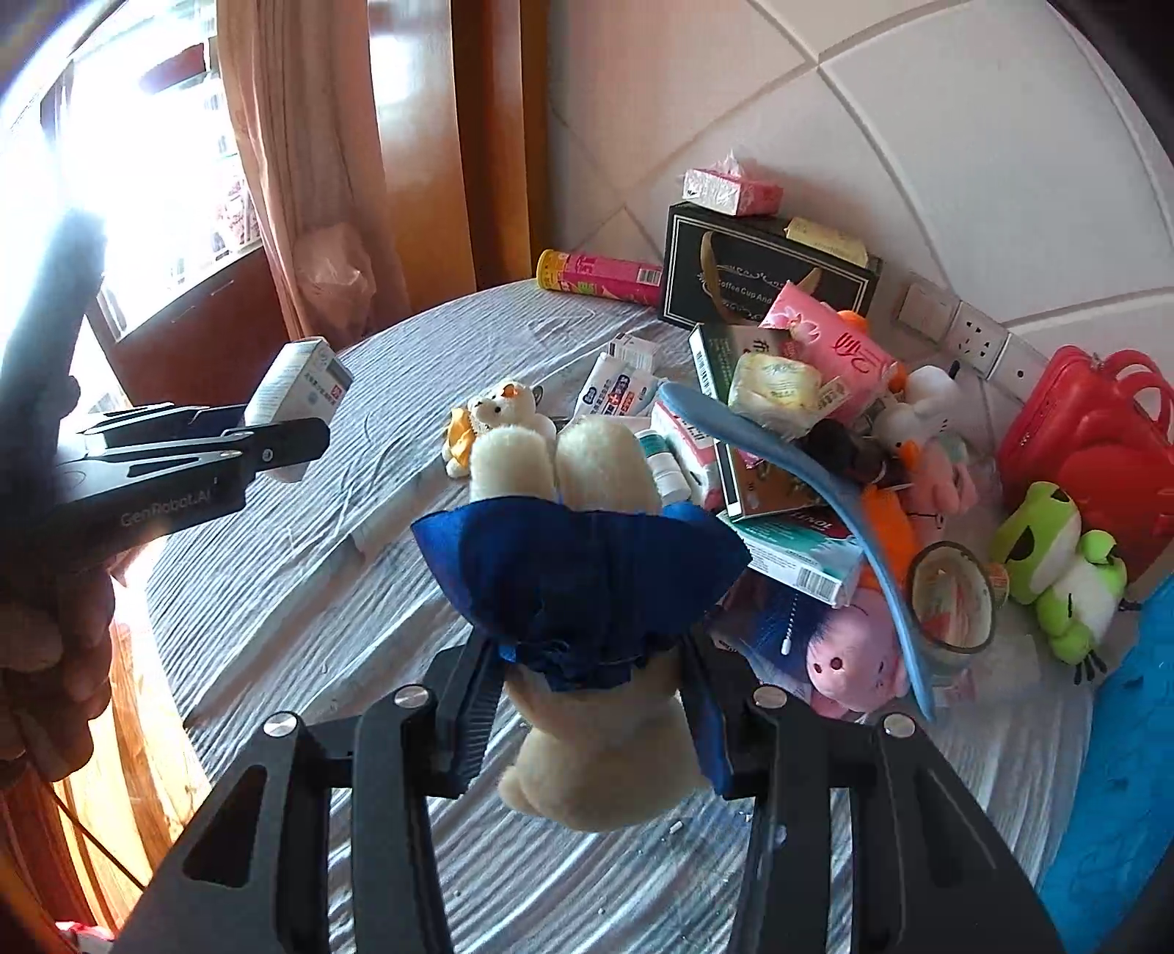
Q1. How long is the blue cape at column 577, row 597 from one end to the other, in centimetres? Digits only.
A1. 5.9

